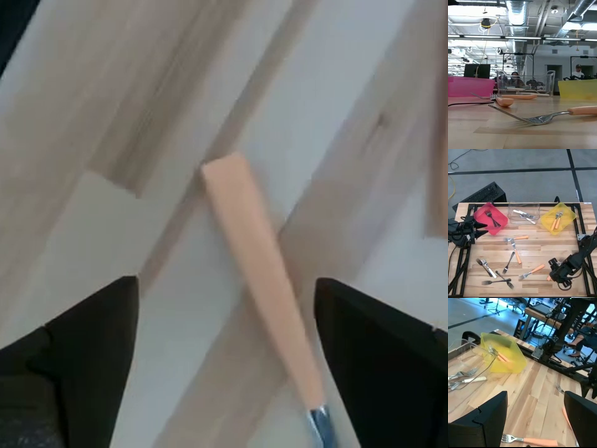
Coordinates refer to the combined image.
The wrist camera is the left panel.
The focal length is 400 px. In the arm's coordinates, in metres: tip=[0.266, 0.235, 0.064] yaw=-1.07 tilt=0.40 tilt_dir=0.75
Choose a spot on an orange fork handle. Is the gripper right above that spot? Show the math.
Orange fork handle: at (258, 274)
Where the gripper would land: (229, 273)
Gap right in the picture ≈ 0.012 m
Gap up in the picture ≈ 0.000 m
Picture right, in the arm's axes = (cos(yaw), sin(yaw)) = (cos(-1.07), sin(-1.07)) = (0.480, -0.877)
Picture up, in the arm's axes = (-sin(yaw), cos(yaw)) = (0.877, 0.480)
Move = gap right × picture right + gap up × picture up = 0.012 × (0.480, -0.877) + 0.000 × (0.877, 0.480) = (0.006, -0.011) m
Target = tip + move = (0.266, 0.235) + (0.006, -0.011) = (0.272, 0.224) m
Length of the move = √(0.006² + (-0.011)²) = 0.013 m
Lined up (within 0.02 m)? 0.013 < 0.02, so yes
